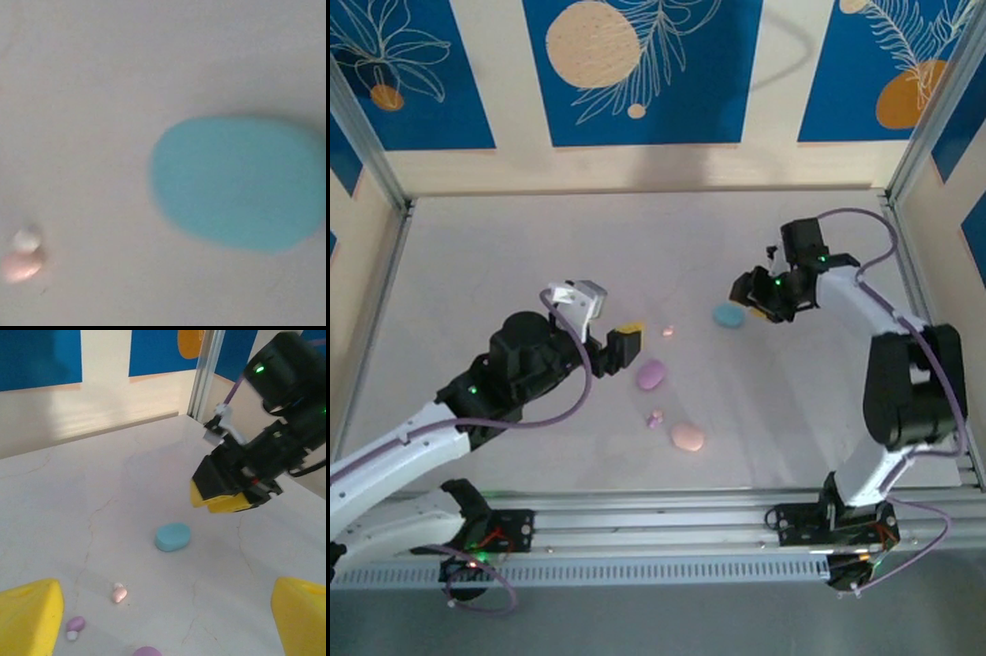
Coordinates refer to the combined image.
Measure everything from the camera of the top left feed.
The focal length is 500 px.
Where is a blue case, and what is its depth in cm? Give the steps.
Pixel: (245, 180)
Edges: (240, 248), (247, 115)
Apparent size = √((247 − 240)² + (248 − 115)²) = 133 px
Real size ≈ 4.1 cm
Distance = focal length × real size ÷ apparent size = 500 × 4.1 ÷ 133 = 15.4 cm
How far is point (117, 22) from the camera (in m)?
0.194
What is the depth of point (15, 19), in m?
0.224
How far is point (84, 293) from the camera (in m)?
0.233
